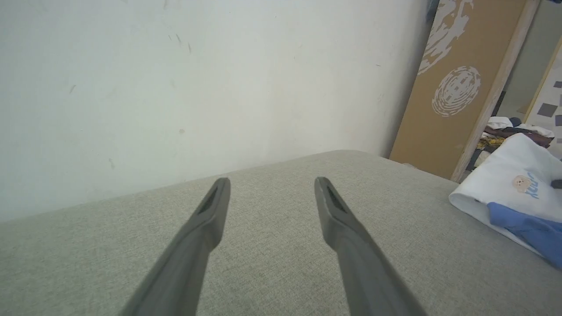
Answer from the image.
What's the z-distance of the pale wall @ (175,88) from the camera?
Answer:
39.9 cm.
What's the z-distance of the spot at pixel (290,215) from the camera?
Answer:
24.1 cm.
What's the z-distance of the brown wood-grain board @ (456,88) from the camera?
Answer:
74.0 cm.
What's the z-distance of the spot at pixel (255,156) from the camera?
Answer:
57.6 cm.
